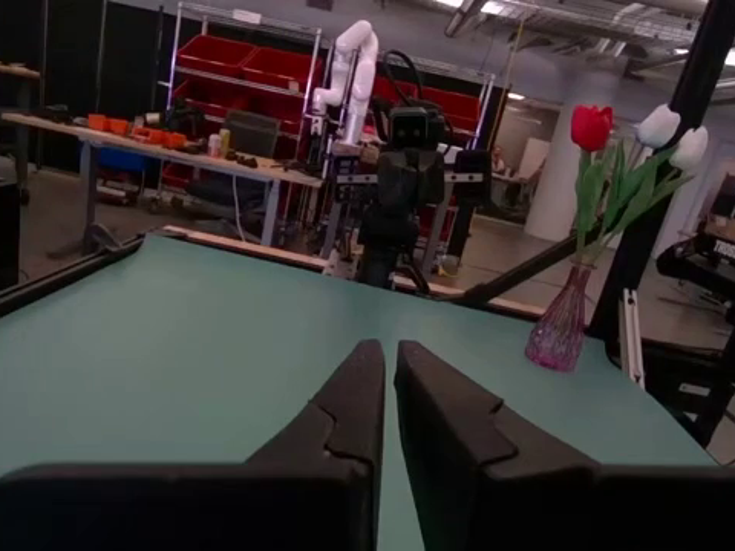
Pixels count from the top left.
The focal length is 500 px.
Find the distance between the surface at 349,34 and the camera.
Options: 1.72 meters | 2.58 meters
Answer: 2.58 meters
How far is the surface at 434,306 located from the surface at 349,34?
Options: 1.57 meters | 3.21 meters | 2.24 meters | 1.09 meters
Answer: 2.24 meters
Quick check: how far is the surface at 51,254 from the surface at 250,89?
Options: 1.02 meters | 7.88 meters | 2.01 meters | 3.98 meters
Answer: 2.01 meters
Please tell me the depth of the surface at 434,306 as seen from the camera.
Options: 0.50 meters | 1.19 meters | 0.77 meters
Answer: 0.77 meters
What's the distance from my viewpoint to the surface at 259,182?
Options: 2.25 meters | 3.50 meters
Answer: 3.50 meters
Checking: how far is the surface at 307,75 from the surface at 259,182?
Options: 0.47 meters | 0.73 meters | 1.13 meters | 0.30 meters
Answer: 1.13 meters
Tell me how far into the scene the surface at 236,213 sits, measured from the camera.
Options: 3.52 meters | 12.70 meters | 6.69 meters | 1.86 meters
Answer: 3.52 meters
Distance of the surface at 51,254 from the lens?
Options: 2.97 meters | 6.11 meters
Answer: 2.97 meters
